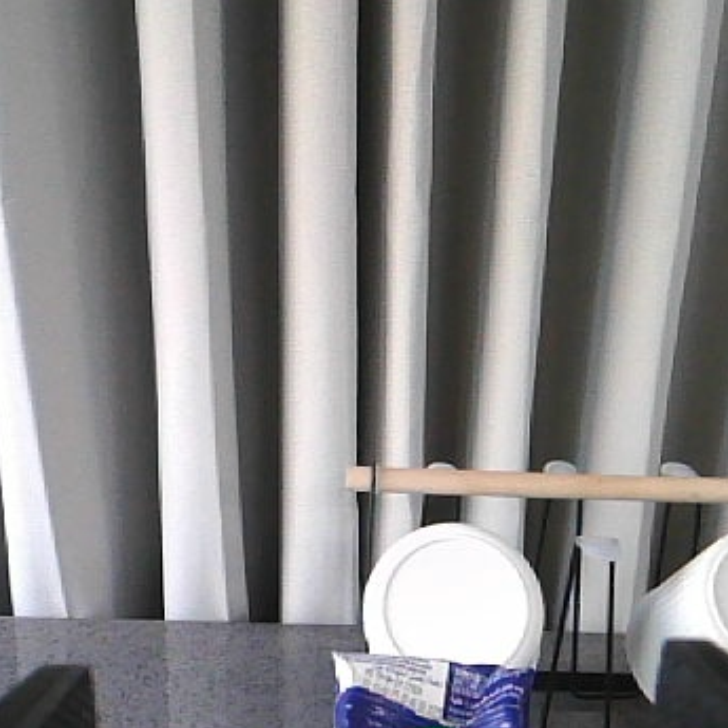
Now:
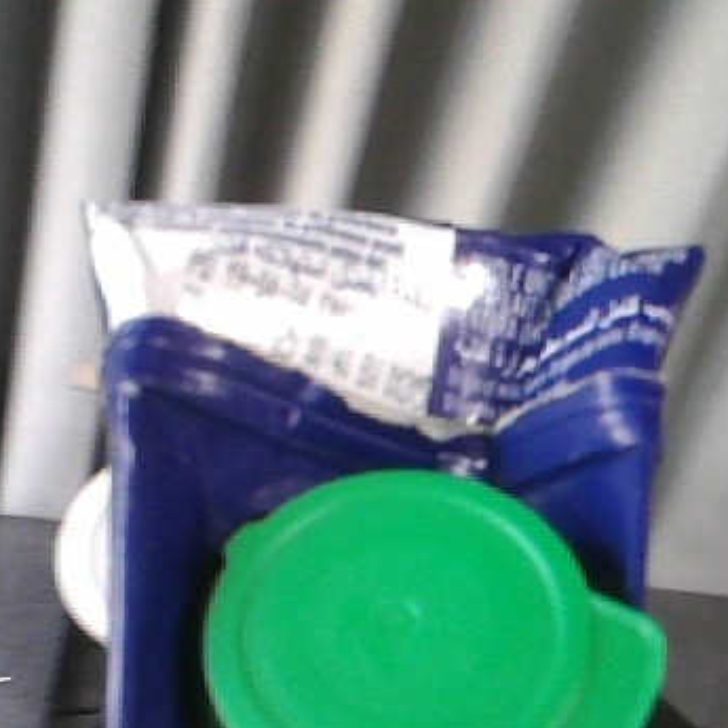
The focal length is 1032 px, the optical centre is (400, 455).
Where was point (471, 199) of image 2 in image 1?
[669, 288]
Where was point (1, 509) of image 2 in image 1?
[287, 620]
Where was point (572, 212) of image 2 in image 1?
out of view
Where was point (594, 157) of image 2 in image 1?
out of view
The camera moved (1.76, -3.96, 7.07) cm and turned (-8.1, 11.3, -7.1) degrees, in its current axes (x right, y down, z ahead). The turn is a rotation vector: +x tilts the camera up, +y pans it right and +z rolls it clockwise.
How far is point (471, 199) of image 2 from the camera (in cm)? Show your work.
Match in image 1: (669, 288)
Lens distortion: small
With the camera's turn undone = (669, 288) rotated by (8.1, -11.3, 7.1) degrees = (492, 164)
Parallax in y = 164 − 199 = -35 px
Pixels from centre = 164 − 455 = -291 px
Depth = (focal length × move down − pixels from centre × move ahead) ÷ parallax = (1032 × (-3.96) − (-291) × 7.07) ÷ (-35) = (-4086.72 − (-2057.37)) ÷ (-35) = -2029.35 ÷ (-35) = 58.0 cm
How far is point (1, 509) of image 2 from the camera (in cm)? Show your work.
Match in image 1: (287, 620)
Lens distortion: small
With the camera's turn undone = (287, 620) rotated by (8.1, -11.3, 7.1) degrees = (65, 448)
Parallax in x = 65 − 1 = 64 px
Pixels from centre = 65 − 400 = -335 px
Depth = (focal length × move right − pixels from centre × move ahead) ÷ parallax = (1032 × 1.76 − (-335) × 7.07) ÷ 64 = (1816.32 − (-2368.45)) ÷ 64 = 4184.77 ÷ 64 = 65.4 cm
